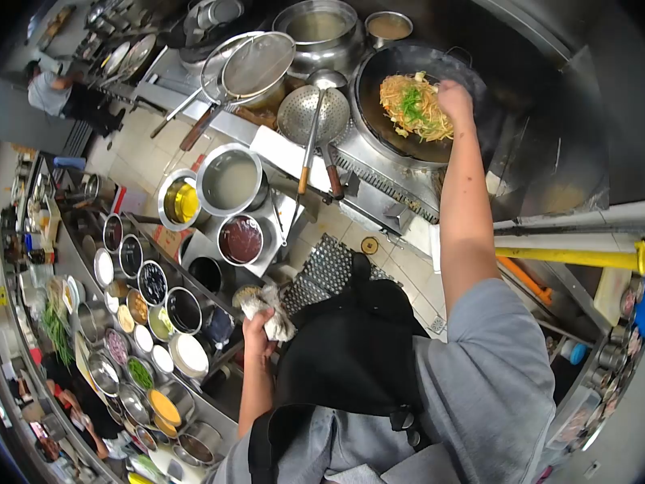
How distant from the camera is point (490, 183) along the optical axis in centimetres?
66.1

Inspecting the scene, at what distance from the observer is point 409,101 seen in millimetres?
643

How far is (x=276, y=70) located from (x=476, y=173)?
0.569m

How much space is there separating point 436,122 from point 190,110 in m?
0.937

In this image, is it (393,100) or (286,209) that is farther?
(286,209)

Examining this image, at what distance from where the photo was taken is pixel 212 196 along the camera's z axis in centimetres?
94.3

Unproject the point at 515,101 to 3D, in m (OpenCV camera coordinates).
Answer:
(0.713, -0.543, 0.603)

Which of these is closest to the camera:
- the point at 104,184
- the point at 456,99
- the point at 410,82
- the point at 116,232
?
the point at 456,99

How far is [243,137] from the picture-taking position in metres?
0.753

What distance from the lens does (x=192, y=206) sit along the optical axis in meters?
0.985

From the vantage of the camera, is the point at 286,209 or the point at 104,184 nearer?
the point at 286,209

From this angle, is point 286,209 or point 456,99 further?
point 286,209

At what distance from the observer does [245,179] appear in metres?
0.967

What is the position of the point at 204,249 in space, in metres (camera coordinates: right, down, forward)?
(-0.660, 0.037, 1.280)

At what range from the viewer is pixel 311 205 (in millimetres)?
1492

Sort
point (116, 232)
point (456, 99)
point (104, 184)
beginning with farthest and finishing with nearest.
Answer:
point (104, 184), point (116, 232), point (456, 99)

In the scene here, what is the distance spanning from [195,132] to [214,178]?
0.383m

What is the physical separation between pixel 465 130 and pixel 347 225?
111.0 centimetres

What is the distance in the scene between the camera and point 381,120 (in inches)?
26.48

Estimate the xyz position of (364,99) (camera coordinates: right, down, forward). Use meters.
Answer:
(0.124, -0.437, 0.662)

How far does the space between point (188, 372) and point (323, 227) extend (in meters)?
1.094

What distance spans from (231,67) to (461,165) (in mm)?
707

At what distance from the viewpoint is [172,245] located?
5.290ft
